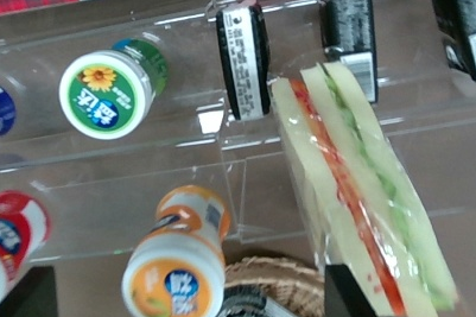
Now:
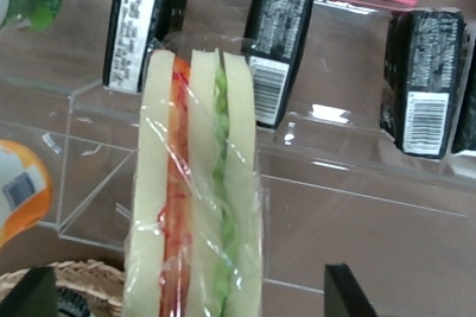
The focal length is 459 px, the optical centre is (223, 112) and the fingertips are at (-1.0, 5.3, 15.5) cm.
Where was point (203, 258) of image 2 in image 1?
[380, 212]
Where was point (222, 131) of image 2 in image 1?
[350, 120]
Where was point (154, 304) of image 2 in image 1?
[365, 252]
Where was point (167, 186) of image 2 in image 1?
[333, 173]
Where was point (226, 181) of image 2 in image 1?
[370, 154]
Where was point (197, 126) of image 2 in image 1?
[332, 124]
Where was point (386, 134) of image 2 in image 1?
[458, 72]
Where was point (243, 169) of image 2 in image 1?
[378, 142]
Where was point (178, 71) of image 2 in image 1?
[298, 90]
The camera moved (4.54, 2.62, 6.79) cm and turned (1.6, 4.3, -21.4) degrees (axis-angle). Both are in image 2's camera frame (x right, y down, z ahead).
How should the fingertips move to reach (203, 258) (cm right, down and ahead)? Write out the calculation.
In image 1: (380, 212)
Lens distortion: small
Without the rotation = (380, 212) rotated by (-1.6, -4.3, 21.4) degrees = (296, 267)
Disparity in x = 296 - 203 = 93 px
Pixels from centre = 296 - 223 = 73 px
Depth = (focal length * move right - pixels from centre * move ahead) / disparity = (459 * 4.54 - 73 * 6.79) / 93 = (2083.86 - 495.67) / 93 = 1588.19 / 93 = 17.1 cm
Right of the camera = (x - centre x) * depth / focal length = (203 - 223) * 17.1 / 459 = -0.7 cm
Down from the camera = (y - centre y) * depth / focal length = (258 - 112) * 17.1 / 459 = 5.4 cm
Offset = (right, down, depth) - fingertips = (-0.7, 5.4, 17.1) - (-1.0, 5.3, 15.5) = (0.3, 0.1, 1.6) cm
Between the fingers? maybe
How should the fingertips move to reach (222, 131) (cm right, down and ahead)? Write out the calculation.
In image 1: (350, 120)
Lens distortion: small
Without the rotation = (350, 120) rotated by (-1.6, -4.3, 21.4) degrees = (301, 171)
Disparity in x = 301 - 222 = 79 px
Pixels from centre = 301 - 223 = 78 px
Depth = (focal length * move right - pixels from centre * move ahead) / disparity = (459 * 4.54 - 78 * 6.79) / 79 = (2083.86 - 529.62) / 79 = 1554.24 / 79 = 19.7 cm
Right of the camera = (x - centre x) * depth / focal length = (222 - 223) * 19.7 / 459 = 0.0 cm
Down from the camera = (y - centre y) * depth / focal length = (131 - 112) * 19.7 / 459 = 0.8 cm
Offset = (right, down, depth) - fingertips = (0.0, 0.8, 19.7) - (-1.0, 5.3, 15.5) = (1.0, -4.5, 4.2) cm
Between the fingers? no
